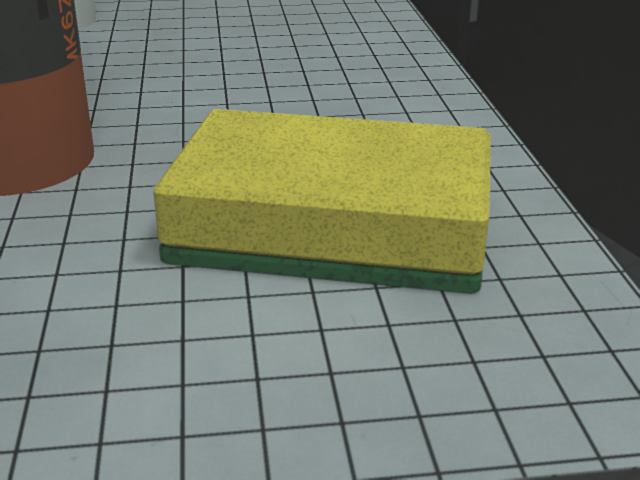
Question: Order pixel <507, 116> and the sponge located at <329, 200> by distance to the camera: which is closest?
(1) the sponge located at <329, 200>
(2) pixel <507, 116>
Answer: 1

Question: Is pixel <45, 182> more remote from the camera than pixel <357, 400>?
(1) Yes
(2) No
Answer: 1

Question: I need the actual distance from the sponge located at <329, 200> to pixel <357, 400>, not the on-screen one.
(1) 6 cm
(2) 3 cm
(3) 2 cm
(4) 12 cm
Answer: 1

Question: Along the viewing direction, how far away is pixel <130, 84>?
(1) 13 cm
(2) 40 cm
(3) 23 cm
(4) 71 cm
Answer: 2

